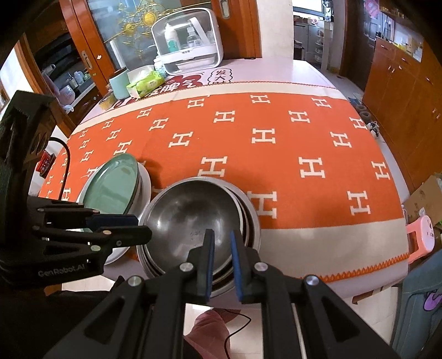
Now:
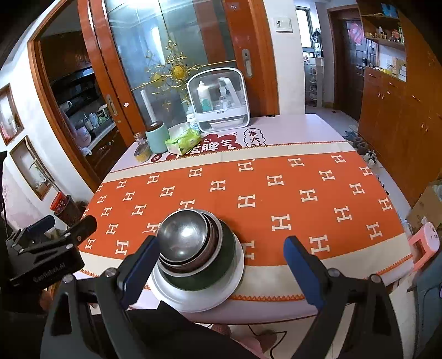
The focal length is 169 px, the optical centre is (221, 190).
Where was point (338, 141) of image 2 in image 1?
[326, 87]
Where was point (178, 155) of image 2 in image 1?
[137, 98]
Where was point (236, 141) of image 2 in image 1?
[199, 80]
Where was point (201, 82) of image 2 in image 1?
[167, 24]
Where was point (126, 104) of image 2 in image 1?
[99, 56]
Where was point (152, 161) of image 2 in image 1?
[114, 108]
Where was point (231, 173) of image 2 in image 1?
[177, 110]
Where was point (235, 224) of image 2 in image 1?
[158, 166]
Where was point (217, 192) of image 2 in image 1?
[155, 131]
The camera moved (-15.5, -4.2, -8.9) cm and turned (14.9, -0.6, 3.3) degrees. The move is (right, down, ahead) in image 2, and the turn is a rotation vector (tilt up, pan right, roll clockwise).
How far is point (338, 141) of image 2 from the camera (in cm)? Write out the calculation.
Match in image 1: (326, 87)
Lens distortion: too large to triangulate
Depth by eye ≈ 56.4 cm
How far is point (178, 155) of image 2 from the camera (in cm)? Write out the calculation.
Match in image 1: (137, 98)
Lens distortion: too large to triangulate
Depth by eye ≈ 70.0 cm
